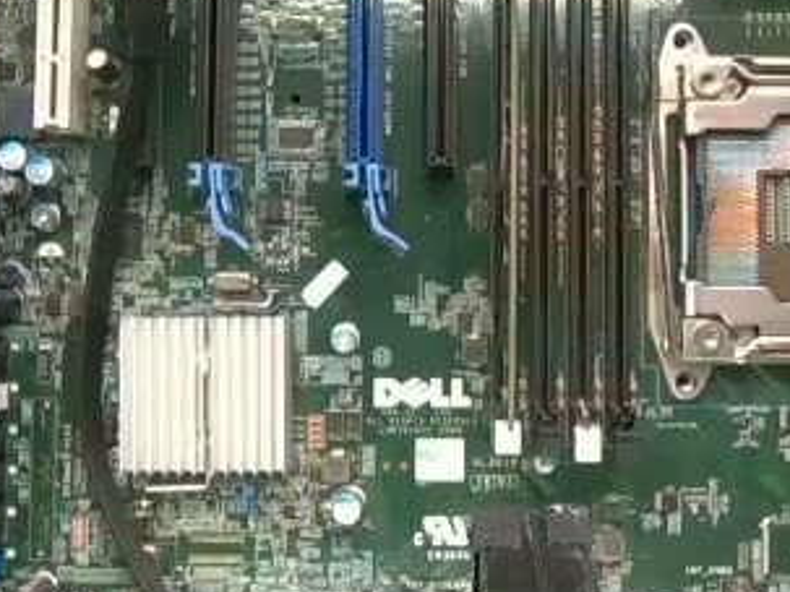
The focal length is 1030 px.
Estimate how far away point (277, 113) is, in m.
0.285
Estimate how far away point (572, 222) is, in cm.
28.1
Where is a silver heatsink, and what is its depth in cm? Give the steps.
Location: (202, 379)
Edge pixels: (121, 396), (288, 396)
Size in pixels = 288 − 121 = 167 px
Actual size ≈ 4.4 cm
Depth = focal length × actual size / size in pixels = 1030 × 4.4 / 167 = 27.1 cm
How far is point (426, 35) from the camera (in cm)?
28.4
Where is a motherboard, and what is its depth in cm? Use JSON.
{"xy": [567, 196], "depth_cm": 28.2}
